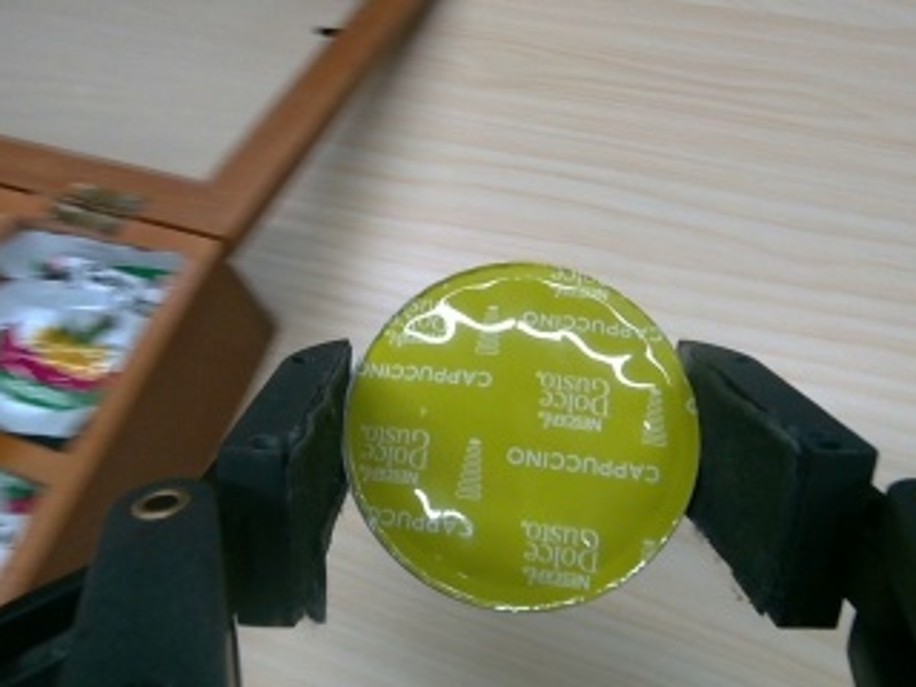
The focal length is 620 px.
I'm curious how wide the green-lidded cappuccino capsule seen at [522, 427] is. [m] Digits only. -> 0.049
